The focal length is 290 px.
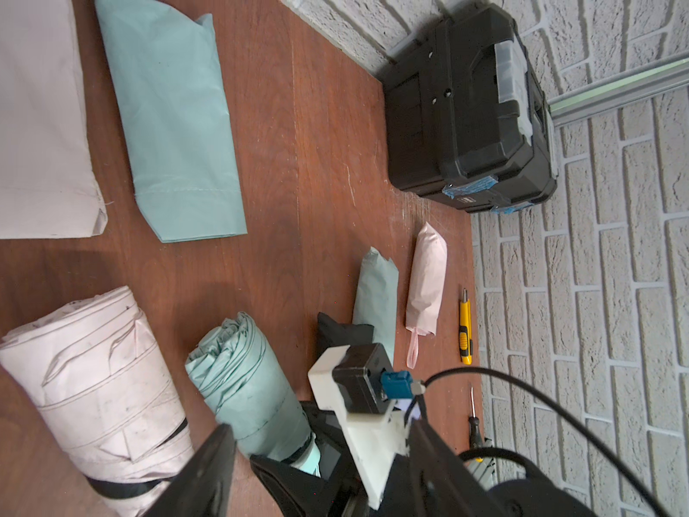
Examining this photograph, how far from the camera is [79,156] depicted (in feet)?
0.58

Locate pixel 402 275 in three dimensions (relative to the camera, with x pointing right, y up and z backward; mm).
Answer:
(96, -28, -494)

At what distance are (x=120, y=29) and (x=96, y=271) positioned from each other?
0.16 m

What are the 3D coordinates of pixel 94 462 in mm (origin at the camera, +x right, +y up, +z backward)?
(-145, -111, -155)

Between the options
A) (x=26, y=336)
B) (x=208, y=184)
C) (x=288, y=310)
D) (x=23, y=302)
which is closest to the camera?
(x=26, y=336)

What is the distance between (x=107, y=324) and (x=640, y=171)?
0.88 meters

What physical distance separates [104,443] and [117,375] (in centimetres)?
3.6

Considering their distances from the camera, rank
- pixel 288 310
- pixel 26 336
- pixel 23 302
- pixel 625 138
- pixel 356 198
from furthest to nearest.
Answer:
pixel 625 138 → pixel 356 198 → pixel 288 310 → pixel 23 302 → pixel 26 336

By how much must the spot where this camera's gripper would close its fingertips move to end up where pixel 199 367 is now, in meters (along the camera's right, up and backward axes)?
(-0.097, -0.020, -0.105)

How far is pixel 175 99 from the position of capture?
226 mm

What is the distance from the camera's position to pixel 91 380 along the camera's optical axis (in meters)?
0.15

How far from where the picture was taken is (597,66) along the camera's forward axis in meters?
0.60

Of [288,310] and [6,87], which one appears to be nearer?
[6,87]

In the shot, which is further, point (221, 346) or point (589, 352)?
point (589, 352)

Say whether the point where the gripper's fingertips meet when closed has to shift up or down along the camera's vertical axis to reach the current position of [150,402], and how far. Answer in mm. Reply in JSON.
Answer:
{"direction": "down", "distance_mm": 33}

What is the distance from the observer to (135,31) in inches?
8.20

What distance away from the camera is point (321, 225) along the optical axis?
35.8cm

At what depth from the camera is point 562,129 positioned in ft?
2.29

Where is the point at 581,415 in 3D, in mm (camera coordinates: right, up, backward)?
(512, -320, -658)

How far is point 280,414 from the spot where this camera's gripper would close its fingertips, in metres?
0.16

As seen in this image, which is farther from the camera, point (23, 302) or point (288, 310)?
point (288, 310)

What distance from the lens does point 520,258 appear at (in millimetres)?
741

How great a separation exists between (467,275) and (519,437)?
395 mm

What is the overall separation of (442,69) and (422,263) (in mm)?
264

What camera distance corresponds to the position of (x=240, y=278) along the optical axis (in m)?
0.27

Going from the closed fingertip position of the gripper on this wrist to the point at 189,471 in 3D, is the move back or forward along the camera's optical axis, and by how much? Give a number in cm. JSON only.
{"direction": "back", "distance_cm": 2.6}

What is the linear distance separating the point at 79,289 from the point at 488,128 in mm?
446
